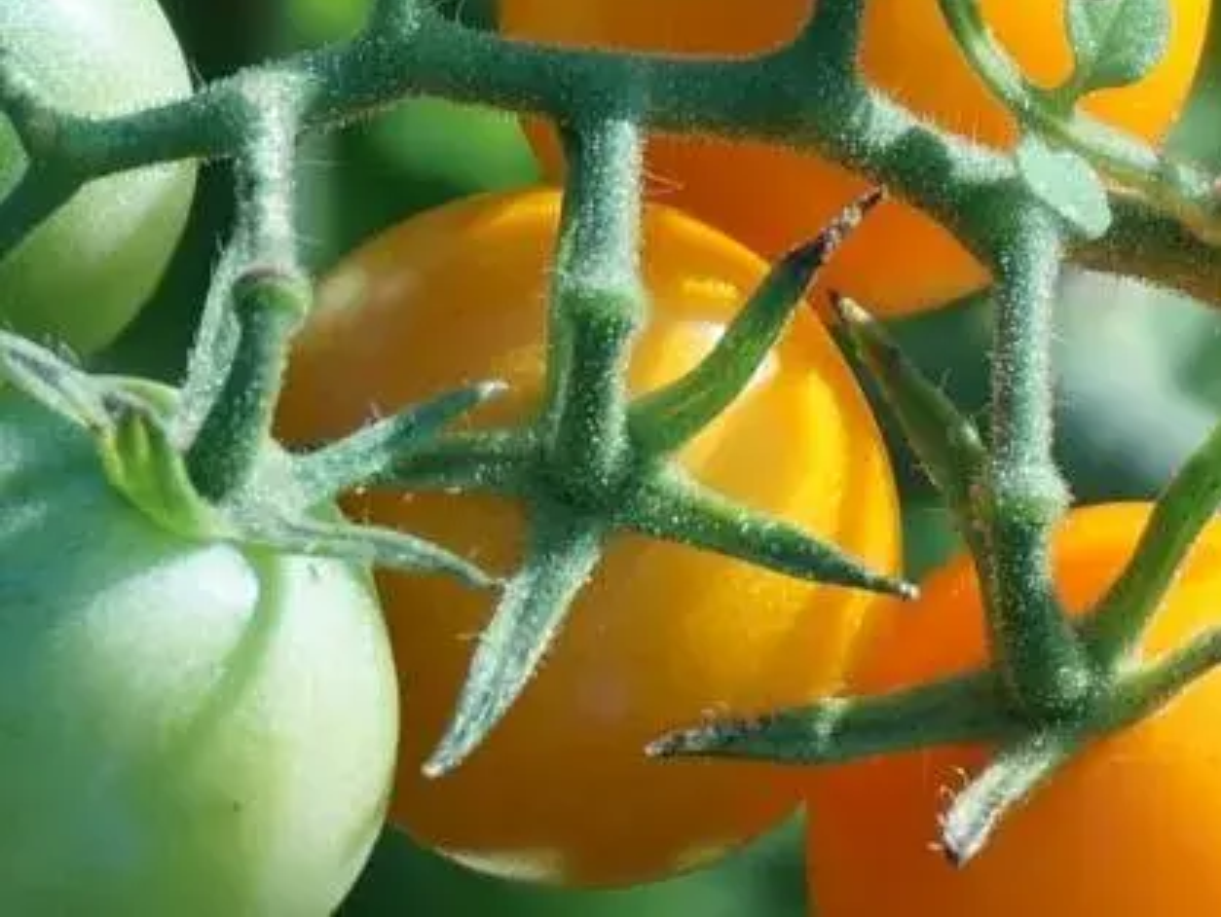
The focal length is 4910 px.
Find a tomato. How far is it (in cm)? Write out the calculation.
Position in the image: (638, 588)
Edges: (503, 197), (684, 868)
Size in pixels = √((684 − 503)² + (868 − 197)²) = 695 px
Actual size ≈ 3.0 cm
Distance = focal length × actual size / size in pixels = 4910 × 3.0 / 695 = 21.2 cm
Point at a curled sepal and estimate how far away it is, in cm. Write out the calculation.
Position in the image: (854, 725)
Edges: (647, 749), (1009, 708)
Size in pixels = √((1009 − 647)² + (749 − 708)²) = 364 px
Actual size ≈ 1.5 cm
Distance = focal length × actual size / size in pixels = 4910 × 1.5 / 364 = 20.2 cm
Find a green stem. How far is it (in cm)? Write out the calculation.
Position in the image: (1026, 480)
Edges: (1026, 217), (1032, 708)
Size in pixels = √((1032 − 1026)² + (708 − 217)²) = 491 px
Actual size ≈ 2.0 cm
Distance = focal length × actual size / size in pixels = 4910 × 2.0 / 491 = 20.0 cm
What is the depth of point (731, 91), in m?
0.203
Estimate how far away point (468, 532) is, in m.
0.203
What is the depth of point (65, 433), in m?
0.184
